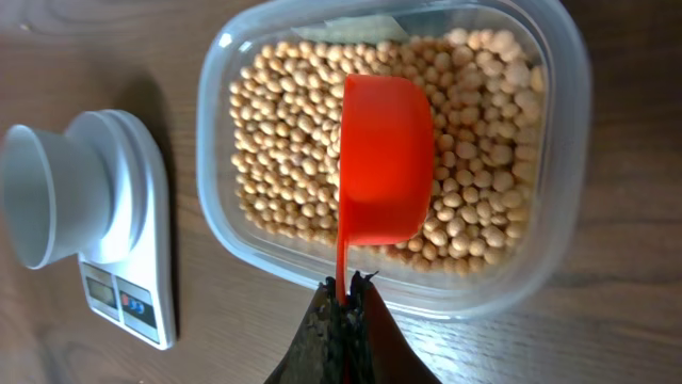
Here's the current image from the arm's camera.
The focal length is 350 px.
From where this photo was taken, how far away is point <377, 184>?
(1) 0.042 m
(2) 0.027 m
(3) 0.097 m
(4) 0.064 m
3
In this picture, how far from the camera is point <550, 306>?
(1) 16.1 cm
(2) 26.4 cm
1
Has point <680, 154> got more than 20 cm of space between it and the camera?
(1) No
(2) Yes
1
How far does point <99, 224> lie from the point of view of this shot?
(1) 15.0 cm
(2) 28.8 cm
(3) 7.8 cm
2
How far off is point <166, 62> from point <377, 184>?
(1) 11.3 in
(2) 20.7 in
1
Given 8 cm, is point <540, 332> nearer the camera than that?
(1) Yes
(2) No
2
